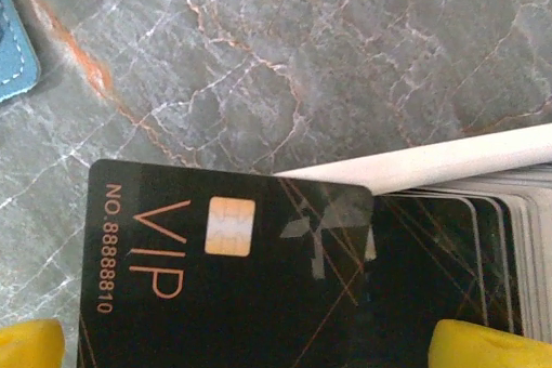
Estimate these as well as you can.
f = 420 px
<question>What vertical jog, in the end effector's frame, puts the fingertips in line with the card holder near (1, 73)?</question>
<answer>5.1 cm up</answer>
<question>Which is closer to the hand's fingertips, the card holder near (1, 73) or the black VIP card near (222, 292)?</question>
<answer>the black VIP card</answer>
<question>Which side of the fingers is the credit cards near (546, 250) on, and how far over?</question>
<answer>5.5 cm right</answer>
